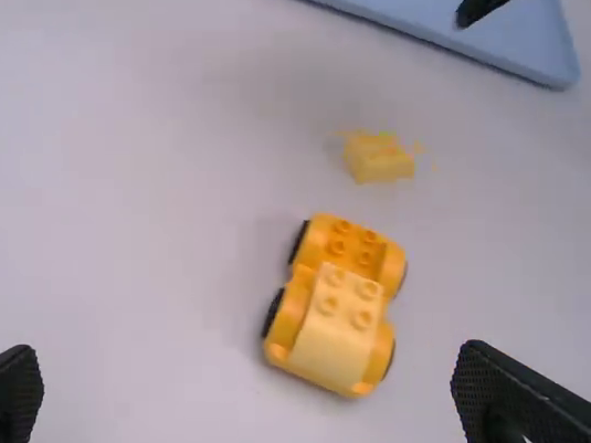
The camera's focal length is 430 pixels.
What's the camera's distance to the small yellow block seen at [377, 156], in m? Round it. 0.30 m
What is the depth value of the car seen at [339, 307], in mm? 196 mm
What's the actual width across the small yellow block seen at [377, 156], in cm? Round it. 5 cm
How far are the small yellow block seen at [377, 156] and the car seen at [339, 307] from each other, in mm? 138 mm
